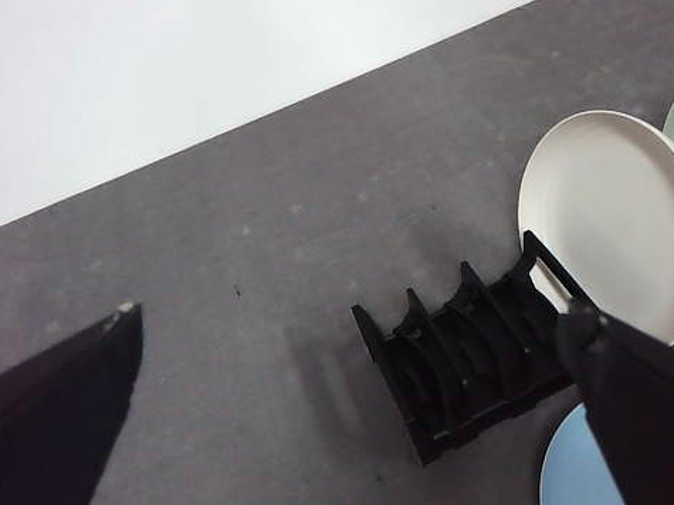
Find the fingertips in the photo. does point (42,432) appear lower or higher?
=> In the photo, point (42,432) appears lower than the fingertips.
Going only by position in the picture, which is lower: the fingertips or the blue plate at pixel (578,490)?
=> In the picture, the blue plate at pixel (578,490) appears lower than the fingertips.
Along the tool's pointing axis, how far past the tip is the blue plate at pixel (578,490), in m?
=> Ignoring sideways offset, the blue plate at pixel (578,490) is ahead of the fingertips along the approach axis by 0.267 m.
